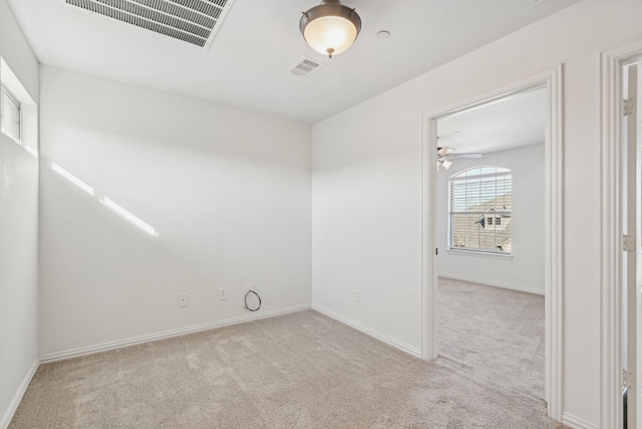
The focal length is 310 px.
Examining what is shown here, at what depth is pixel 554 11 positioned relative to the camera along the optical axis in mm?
2000

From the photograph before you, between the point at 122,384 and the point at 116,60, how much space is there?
264 cm

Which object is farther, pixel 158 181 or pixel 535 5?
pixel 158 181

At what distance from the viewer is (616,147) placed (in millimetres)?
1780

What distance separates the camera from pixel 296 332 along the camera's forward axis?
353 centimetres

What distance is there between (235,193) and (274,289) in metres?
1.35

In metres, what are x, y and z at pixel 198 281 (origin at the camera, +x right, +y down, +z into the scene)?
(-1.40, 0.76, 3.55)

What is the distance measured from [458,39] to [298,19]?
1196 mm

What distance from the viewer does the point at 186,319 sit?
3.48 metres

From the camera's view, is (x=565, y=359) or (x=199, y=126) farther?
(x=199, y=126)

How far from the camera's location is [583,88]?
1913mm

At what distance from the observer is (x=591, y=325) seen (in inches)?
74.0

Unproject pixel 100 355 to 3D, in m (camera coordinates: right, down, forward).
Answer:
(-2.06, 1.31, 2.92)

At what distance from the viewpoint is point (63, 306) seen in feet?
9.32

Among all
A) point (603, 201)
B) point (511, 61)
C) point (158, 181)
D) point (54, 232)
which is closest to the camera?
point (603, 201)

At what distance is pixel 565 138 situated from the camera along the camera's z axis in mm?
1987

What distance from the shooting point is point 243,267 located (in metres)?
3.87

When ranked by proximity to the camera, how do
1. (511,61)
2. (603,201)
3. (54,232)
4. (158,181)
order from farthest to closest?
1. (158,181)
2. (54,232)
3. (511,61)
4. (603,201)

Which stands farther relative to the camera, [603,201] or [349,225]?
[349,225]

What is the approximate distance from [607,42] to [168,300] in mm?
4125

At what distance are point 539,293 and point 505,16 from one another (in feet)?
16.3

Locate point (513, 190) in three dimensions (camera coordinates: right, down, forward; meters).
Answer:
(3.60, -0.45, 5.88)

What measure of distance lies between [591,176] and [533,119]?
2792 millimetres
